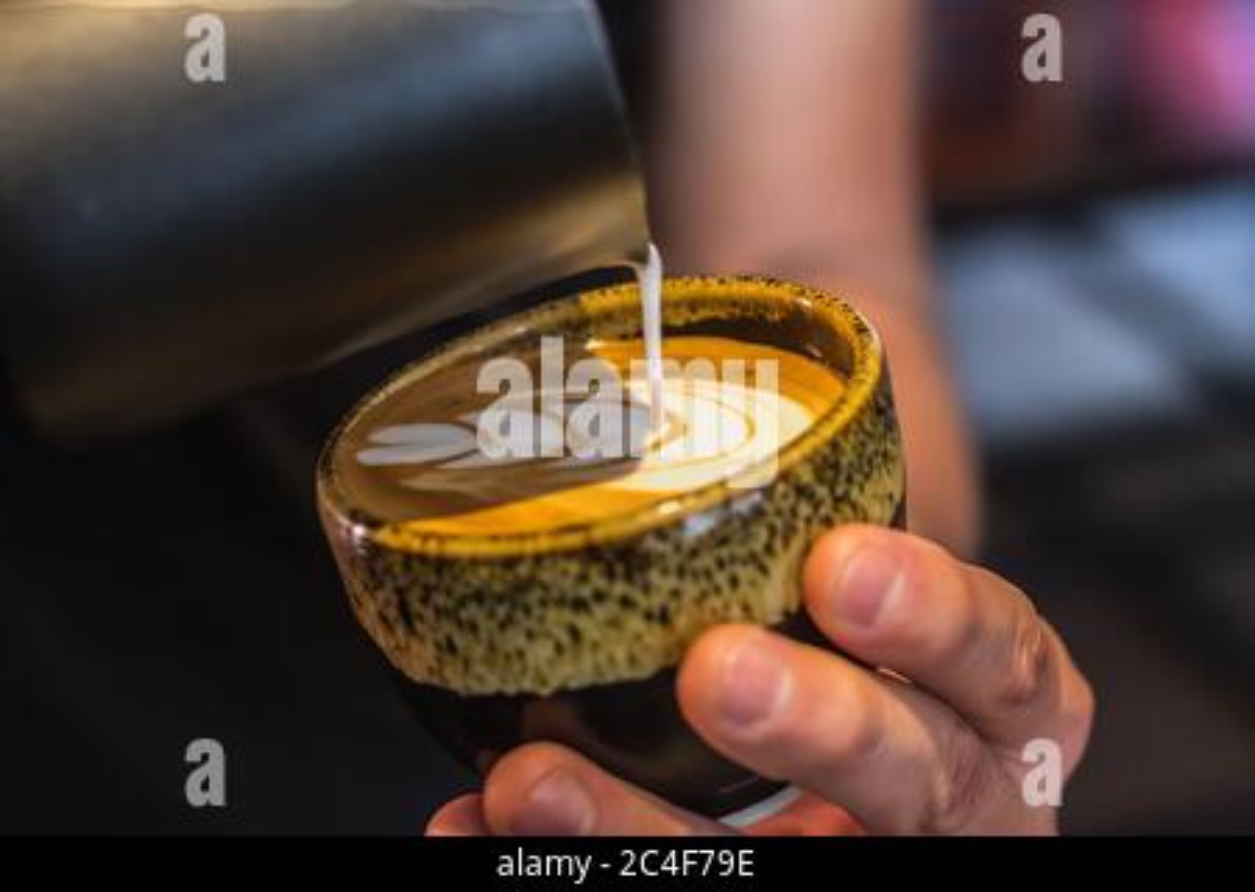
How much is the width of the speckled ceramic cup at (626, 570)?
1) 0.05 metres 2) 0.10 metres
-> 2) 0.10 metres
